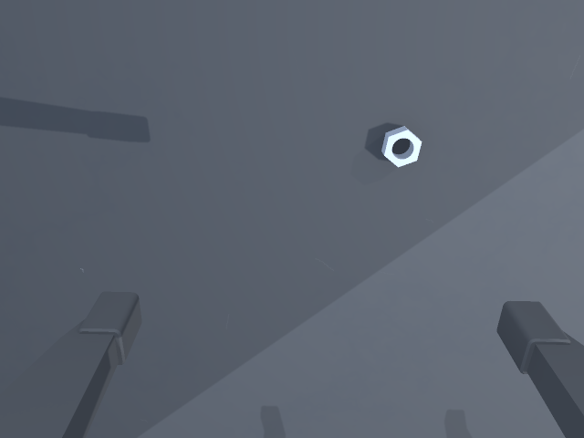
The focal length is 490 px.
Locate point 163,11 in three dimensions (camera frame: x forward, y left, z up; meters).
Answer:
(0.220, 0.057, 0.093)

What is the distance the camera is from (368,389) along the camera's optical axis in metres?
0.304

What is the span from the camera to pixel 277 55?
0.745 ft

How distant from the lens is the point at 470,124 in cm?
23.9

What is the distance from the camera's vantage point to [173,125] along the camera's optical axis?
0.789ft

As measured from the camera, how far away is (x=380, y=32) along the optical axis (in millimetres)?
223

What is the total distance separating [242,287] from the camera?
27.6 cm

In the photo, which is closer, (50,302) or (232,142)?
(232,142)

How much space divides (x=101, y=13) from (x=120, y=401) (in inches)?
8.97

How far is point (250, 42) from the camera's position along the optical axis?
0.739 ft

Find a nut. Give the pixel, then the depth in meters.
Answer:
[405,156], 0.240 meters

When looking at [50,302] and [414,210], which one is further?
[50,302]

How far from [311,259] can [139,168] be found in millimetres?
102

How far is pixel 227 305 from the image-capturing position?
0.281 m

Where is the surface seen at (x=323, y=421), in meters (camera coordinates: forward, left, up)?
(0.314, -0.020, -0.129)

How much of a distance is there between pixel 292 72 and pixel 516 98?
0.349ft

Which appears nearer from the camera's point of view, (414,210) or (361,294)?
(414,210)

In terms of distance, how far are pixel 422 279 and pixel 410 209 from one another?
1.70 inches
